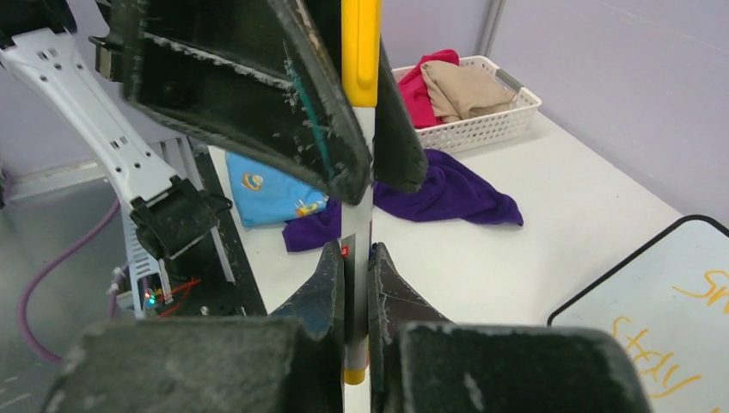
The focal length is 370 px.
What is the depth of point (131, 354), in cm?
3.2
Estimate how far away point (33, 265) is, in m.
0.521
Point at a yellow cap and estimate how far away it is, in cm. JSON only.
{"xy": [352, 26], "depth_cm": 10.3}
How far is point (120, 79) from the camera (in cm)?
11.6
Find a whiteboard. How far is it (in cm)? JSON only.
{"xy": [657, 301], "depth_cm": 38.7}
